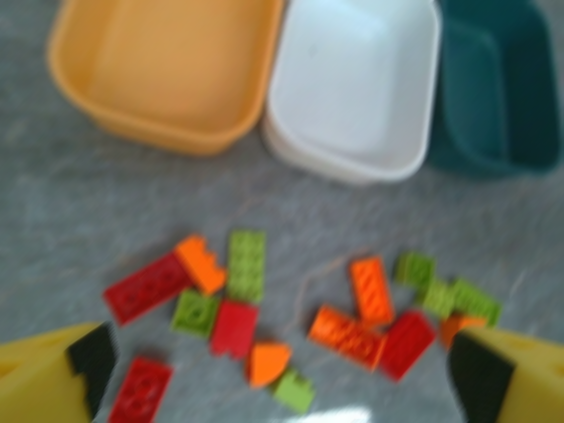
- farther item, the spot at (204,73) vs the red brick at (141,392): spot at (204,73)
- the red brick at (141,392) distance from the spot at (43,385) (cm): 23
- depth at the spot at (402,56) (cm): 41
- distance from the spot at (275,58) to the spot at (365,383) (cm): 32
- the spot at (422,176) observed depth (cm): 41
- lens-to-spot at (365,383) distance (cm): 34
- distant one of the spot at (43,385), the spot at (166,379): spot at (166,379)
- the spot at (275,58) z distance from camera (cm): 31
